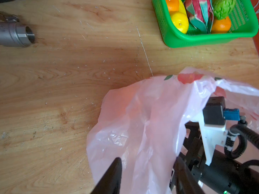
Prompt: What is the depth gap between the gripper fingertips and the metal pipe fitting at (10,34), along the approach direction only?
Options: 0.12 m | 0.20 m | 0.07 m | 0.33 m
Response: 0.20 m

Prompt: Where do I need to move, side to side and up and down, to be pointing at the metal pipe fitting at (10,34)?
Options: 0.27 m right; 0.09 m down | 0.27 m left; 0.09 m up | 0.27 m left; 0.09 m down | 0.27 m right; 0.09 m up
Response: 0.27 m left; 0.09 m up

